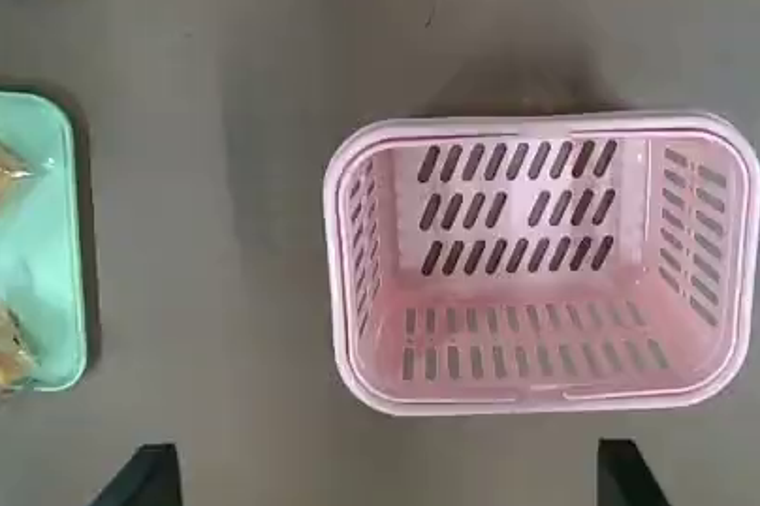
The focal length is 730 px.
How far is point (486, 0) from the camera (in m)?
0.569
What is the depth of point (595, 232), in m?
0.616
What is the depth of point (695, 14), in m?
0.570
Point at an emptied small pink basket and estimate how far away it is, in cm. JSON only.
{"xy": [559, 262], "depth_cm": 62.3}
